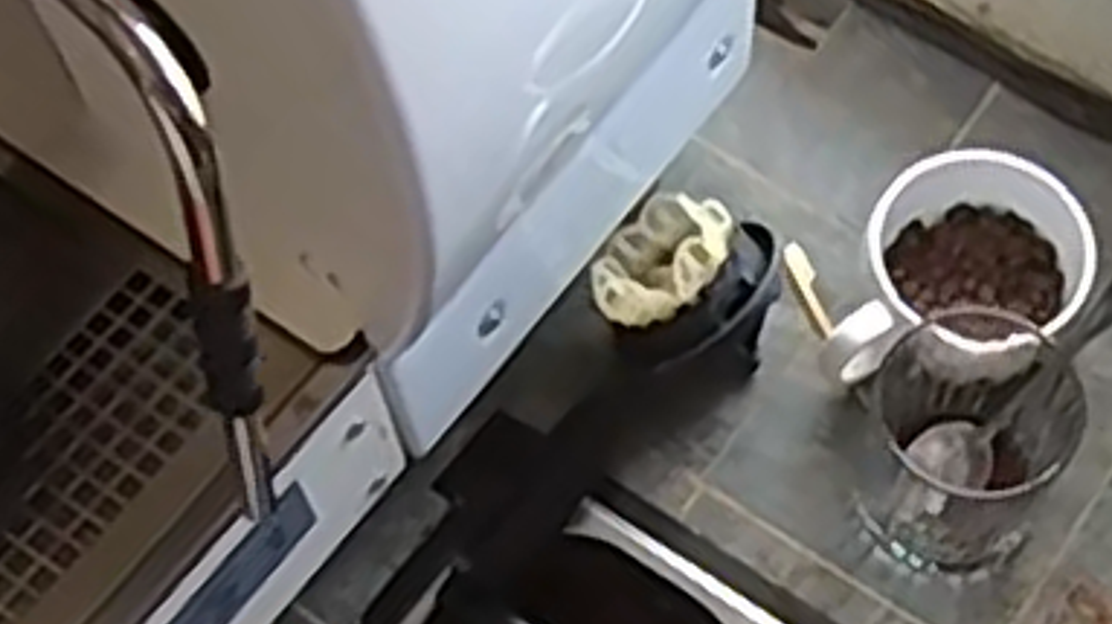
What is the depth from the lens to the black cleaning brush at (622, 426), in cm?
70.6
